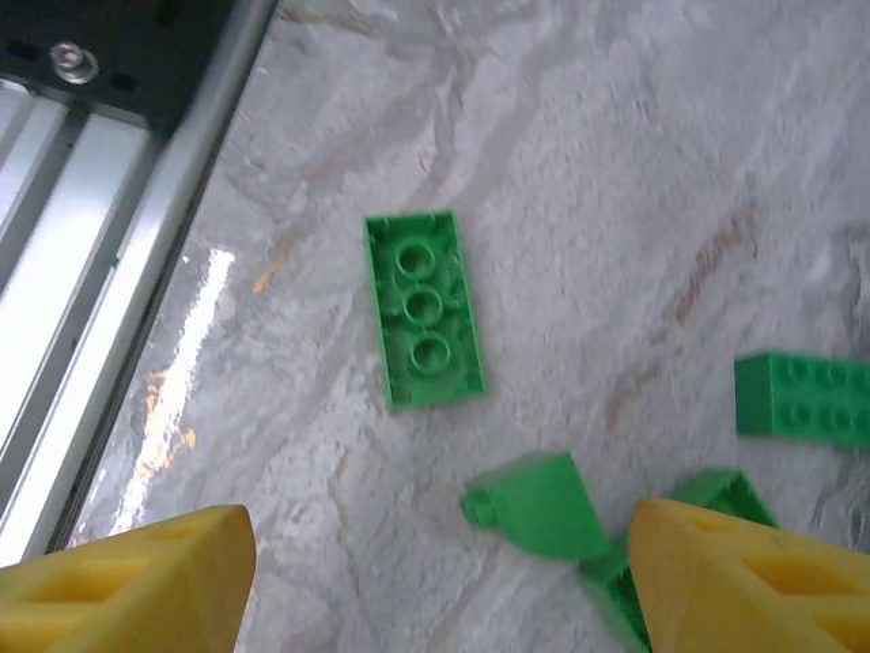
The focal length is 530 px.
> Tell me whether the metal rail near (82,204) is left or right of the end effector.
left
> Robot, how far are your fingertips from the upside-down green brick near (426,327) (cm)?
9.2 centimeters
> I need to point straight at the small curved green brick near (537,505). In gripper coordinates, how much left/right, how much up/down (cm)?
right: 2.9 centimeters, down: 4.2 centimeters
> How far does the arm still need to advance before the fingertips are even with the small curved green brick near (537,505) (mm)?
49 millimeters
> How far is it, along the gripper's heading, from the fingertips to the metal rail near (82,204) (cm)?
11.7 centimeters
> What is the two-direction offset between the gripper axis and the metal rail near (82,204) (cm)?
left: 12.5 centimeters, up: 3.2 centimeters
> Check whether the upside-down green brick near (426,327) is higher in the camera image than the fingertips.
yes
